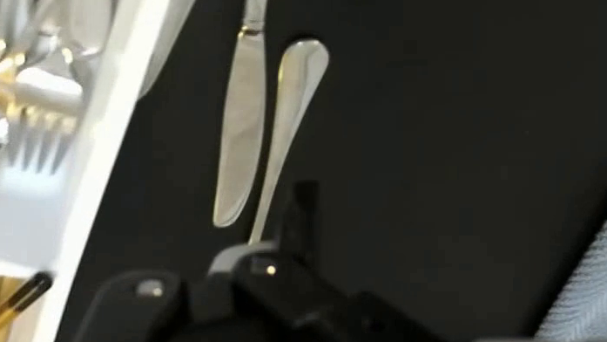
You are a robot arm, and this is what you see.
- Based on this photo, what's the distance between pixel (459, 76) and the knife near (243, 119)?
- My estimate is 105 mm.
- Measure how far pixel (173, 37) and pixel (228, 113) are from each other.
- They're about 42 mm apart.
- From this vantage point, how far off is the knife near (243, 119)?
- Roughly 299 mm.
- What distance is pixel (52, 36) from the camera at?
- That's 262 mm.
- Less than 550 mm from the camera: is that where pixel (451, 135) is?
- Yes
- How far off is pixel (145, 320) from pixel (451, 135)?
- 243 mm
